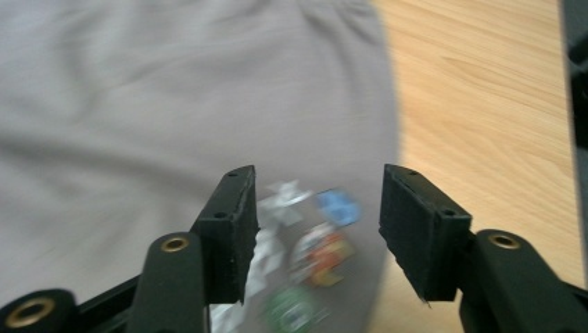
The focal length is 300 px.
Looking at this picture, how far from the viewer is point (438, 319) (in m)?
0.121

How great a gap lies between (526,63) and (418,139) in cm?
11.5

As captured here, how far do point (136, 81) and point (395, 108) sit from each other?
5.75 inches

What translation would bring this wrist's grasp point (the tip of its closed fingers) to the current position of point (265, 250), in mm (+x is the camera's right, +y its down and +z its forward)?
(-20, 28, 12)

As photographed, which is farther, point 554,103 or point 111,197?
point 554,103

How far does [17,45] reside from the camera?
0.169m

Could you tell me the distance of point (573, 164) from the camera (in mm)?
165

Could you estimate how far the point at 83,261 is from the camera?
0.117 metres

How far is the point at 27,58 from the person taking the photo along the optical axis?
0.543 feet

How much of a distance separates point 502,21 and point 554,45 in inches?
1.52

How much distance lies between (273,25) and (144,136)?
0.353ft

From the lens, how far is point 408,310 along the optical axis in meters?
0.122

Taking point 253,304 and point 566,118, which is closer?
point 253,304

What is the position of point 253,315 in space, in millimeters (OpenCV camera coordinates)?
(-15, 56, 113)

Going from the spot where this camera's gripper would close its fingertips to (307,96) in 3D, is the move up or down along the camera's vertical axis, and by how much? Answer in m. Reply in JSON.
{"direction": "up", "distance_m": 0.046}

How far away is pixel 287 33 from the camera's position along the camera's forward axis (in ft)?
0.632

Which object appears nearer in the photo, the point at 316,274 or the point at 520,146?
the point at 316,274

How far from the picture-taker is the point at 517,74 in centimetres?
19.8

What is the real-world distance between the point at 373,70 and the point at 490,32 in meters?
0.106

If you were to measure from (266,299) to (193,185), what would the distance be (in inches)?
2.36

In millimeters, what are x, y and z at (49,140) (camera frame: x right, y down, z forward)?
(-119, -12, 146)

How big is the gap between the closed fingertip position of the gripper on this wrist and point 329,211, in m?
0.029

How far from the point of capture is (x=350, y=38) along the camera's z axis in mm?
197

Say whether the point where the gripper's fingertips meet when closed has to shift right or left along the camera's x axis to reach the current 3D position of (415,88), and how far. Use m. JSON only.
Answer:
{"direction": "right", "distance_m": 0.065}

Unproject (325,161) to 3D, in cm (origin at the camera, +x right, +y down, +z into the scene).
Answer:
(1.6, -0.2, 14.9)
